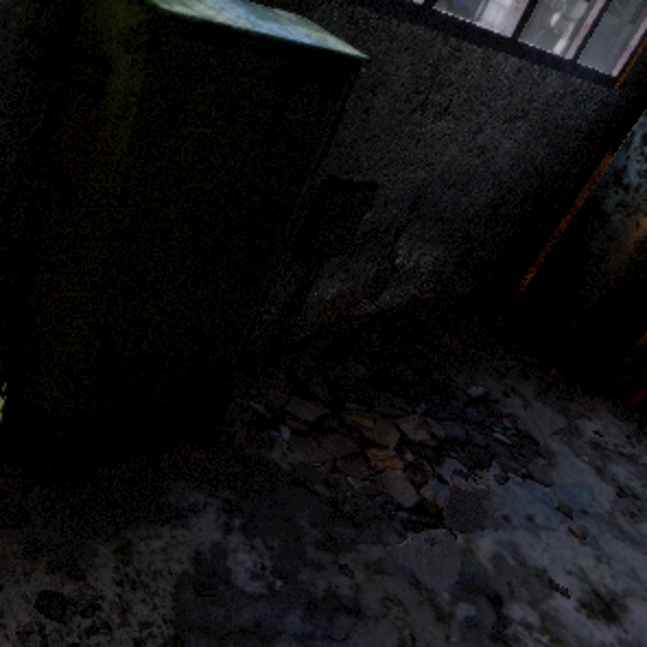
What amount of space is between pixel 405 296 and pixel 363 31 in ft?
10.5

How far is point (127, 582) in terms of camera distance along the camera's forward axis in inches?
137

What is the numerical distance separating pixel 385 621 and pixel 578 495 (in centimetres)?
293

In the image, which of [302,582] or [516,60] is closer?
[302,582]

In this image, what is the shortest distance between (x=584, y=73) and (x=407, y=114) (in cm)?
282

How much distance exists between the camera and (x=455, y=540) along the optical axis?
4.92 m

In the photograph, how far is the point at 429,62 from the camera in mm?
5179

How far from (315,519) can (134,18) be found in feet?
9.83

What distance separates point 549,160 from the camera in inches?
312

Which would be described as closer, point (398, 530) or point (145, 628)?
point (145, 628)

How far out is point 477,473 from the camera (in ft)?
19.1

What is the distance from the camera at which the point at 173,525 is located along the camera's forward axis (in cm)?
395

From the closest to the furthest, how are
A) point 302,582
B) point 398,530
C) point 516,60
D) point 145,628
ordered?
point 145,628 < point 302,582 < point 398,530 < point 516,60

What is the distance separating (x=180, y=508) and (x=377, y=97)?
2.93 m

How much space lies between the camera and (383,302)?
6.98m

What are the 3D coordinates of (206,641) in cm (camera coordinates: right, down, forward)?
(-61, 166, 336)

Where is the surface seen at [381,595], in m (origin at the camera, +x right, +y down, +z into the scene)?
(0.36, 1.71, 4.16)

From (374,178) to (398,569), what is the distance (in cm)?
286

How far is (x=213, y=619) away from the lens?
3489 millimetres

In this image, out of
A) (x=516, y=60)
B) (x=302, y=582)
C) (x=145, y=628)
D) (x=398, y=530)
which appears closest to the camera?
(x=145, y=628)

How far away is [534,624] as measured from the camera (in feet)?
14.8

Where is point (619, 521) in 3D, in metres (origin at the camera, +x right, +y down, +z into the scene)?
(2.61, 1.79, 6.13)

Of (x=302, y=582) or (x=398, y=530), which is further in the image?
(x=398, y=530)
